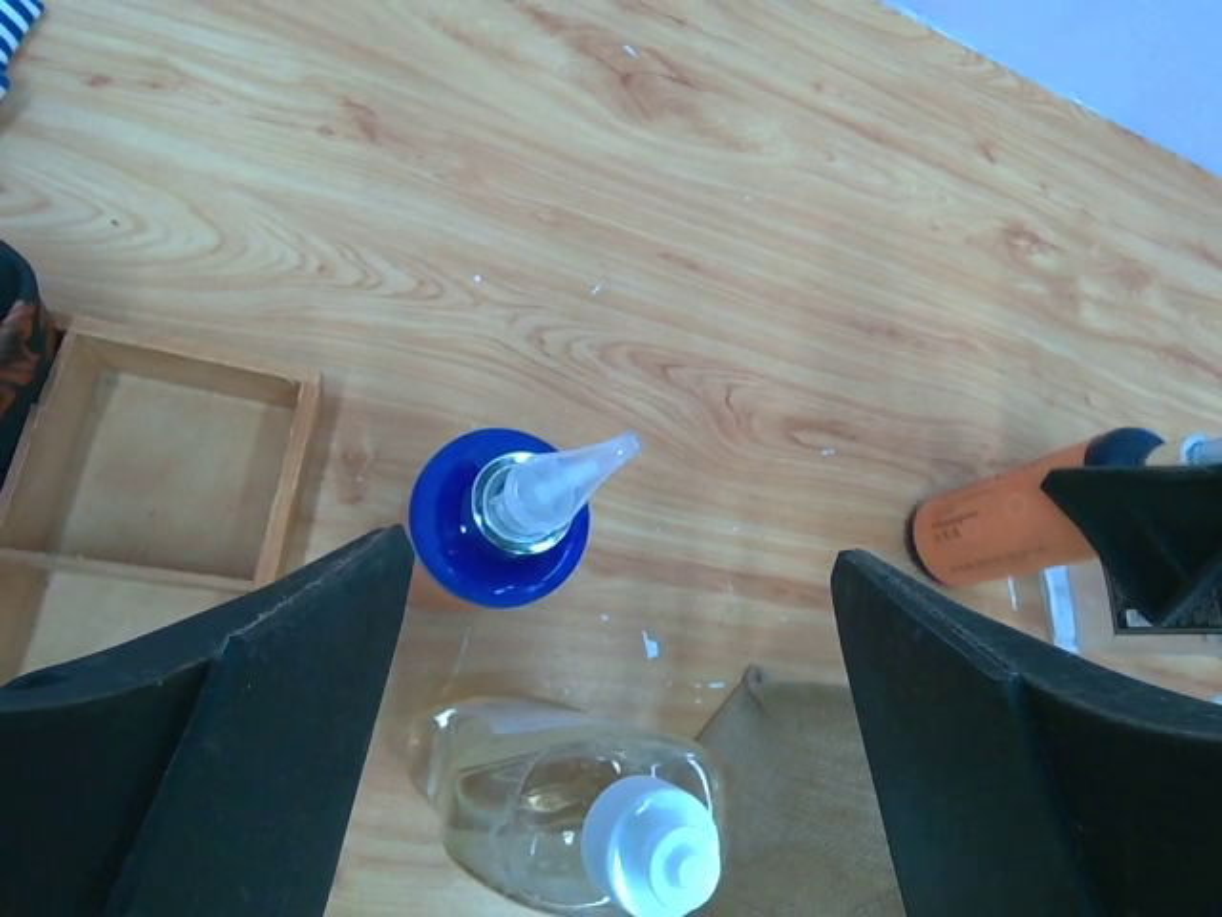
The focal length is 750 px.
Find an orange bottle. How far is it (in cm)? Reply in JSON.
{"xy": [986, 530], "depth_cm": 39.0}
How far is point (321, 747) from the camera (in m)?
0.110
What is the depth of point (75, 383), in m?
0.281
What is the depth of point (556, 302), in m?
0.396
